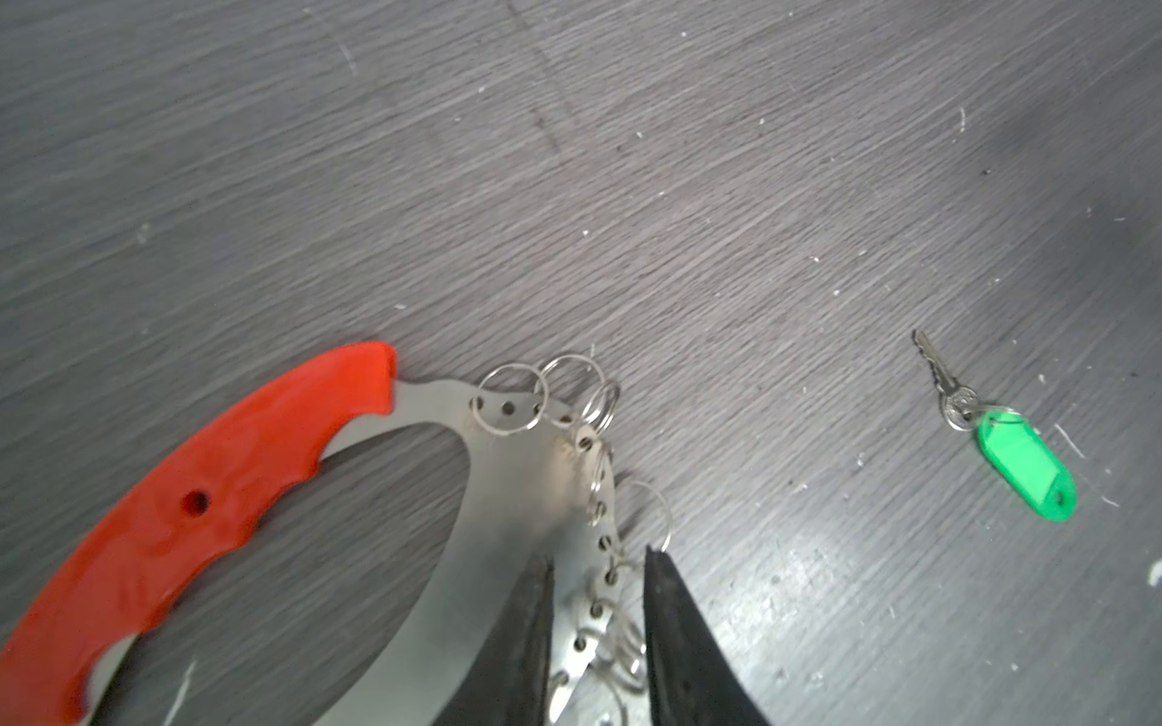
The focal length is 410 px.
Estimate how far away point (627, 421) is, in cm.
13.7
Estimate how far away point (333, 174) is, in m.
0.14
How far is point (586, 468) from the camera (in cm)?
13.2
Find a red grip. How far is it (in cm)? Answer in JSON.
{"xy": [187, 515], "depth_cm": 10.7}
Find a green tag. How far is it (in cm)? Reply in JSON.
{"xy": [1014, 447], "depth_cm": 15.8}
